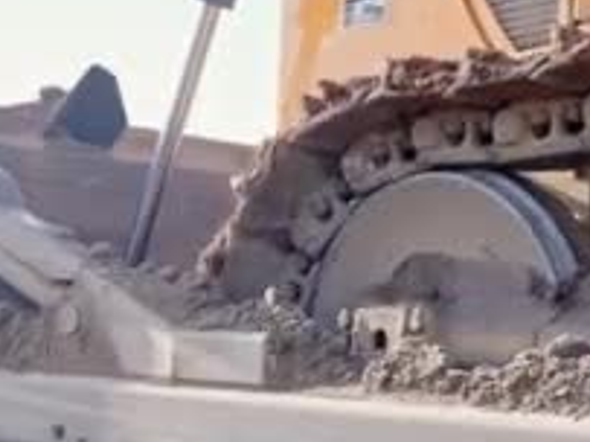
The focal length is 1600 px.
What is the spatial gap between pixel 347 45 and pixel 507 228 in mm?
1389

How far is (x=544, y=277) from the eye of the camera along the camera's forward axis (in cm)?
298

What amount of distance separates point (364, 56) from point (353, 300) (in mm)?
1103

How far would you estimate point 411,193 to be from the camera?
318cm

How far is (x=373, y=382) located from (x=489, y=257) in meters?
0.50

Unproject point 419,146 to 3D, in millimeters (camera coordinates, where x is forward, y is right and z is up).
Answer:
(3159, 246, 145)

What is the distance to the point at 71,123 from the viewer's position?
513cm

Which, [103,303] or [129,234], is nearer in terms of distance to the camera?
[103,303]

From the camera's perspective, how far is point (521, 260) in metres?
3.03

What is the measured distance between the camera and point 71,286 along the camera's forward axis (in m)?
3.36

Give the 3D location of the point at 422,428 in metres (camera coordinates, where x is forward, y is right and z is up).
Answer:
(2.46, 0.20, -0.32)

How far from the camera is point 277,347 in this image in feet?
9.34

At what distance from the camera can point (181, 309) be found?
3119 millimetres

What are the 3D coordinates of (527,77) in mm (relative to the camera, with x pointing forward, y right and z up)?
(2815, 407, 251)

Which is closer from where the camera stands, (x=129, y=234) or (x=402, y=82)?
(x=402, y=82)

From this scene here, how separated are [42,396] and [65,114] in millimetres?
2038

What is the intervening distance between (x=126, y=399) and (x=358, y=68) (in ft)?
5.10

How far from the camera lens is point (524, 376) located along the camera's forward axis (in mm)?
2431

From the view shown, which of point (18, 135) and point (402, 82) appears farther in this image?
point (18, 135)

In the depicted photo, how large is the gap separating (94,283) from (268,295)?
0.37 meters

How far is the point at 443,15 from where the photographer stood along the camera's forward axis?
13.3 feet
